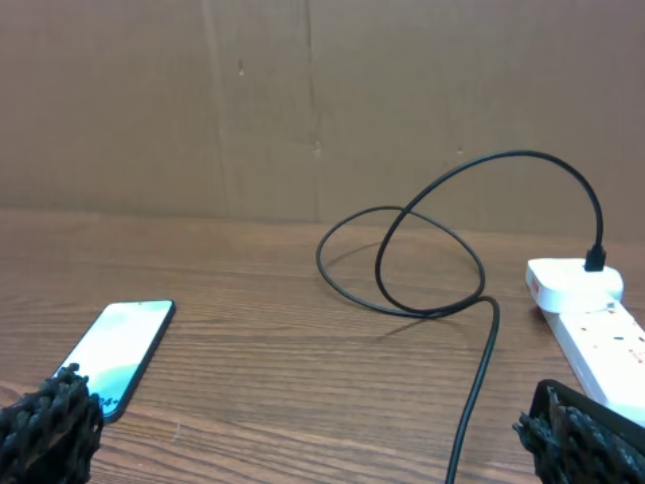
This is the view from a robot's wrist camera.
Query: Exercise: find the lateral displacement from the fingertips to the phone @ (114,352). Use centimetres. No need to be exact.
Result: left: 19 centimetres
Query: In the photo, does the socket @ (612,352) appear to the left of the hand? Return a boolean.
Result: false
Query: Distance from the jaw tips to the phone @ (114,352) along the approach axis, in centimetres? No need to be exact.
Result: about 24 centimetres
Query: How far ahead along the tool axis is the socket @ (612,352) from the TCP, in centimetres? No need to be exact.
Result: about 19 centimetres
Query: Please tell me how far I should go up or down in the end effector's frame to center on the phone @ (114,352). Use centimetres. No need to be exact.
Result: down: 18 centimetres
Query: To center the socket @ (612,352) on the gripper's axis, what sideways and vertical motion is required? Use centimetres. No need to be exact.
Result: right: 22 centimetres / down: 14 centimetres
